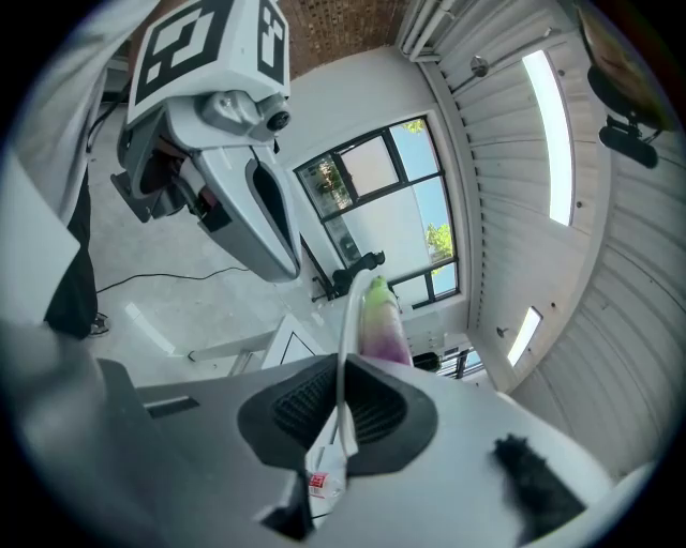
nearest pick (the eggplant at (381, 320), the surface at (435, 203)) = eggplant at (381, 320)
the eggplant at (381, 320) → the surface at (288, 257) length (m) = 0.09
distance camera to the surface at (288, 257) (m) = 0.11
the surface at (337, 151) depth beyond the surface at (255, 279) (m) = 0.57
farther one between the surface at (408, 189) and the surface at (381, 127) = surface at (408, 189)
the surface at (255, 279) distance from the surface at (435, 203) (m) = 2.74
